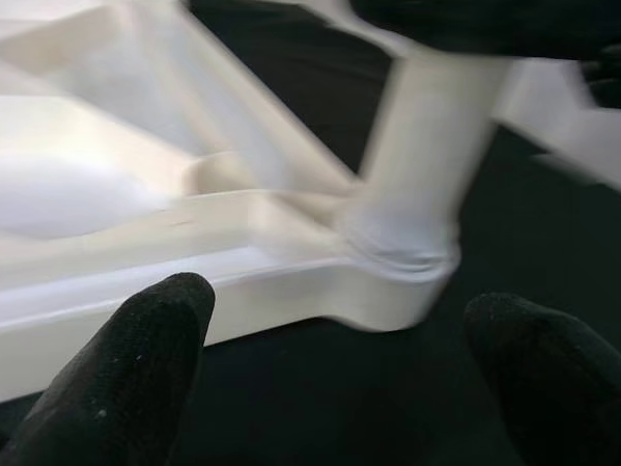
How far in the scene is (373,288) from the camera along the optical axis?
0.199 metres

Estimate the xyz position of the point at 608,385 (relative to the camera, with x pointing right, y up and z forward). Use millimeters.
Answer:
(44, -23, 61)

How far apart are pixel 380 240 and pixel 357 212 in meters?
0.016

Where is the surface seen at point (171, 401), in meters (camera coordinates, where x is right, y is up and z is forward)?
(-0.023, -0.028, 0.070)

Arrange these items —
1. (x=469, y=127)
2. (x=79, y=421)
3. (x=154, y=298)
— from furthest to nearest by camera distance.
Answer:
1. (x=469, y=127)
2. (x=154, y=298)
3. (x=79, y=421)

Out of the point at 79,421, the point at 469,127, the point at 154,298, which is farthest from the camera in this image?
the point at 469,127

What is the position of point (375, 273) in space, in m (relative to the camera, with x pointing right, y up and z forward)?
(0.030, -0.019, 0.195)

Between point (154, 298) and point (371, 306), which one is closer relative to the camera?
point (154, 298)

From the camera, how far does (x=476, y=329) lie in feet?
0.300

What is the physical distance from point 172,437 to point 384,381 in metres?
0.138

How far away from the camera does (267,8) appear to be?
2.522 feet

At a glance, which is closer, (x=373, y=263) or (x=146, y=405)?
(x=146, y=405)

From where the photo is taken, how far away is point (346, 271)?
19.7 cm

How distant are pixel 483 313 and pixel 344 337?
0.124 metres

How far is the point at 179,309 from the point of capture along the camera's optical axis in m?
0.080

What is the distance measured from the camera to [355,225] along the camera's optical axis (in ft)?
0.621

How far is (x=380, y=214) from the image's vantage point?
0.600 feet

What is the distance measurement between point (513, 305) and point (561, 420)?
2.4cm

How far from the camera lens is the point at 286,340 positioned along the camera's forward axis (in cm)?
20.1

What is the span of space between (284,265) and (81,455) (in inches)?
5.36

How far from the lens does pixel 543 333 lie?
2.88 inches

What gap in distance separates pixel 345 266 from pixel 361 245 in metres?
0.012
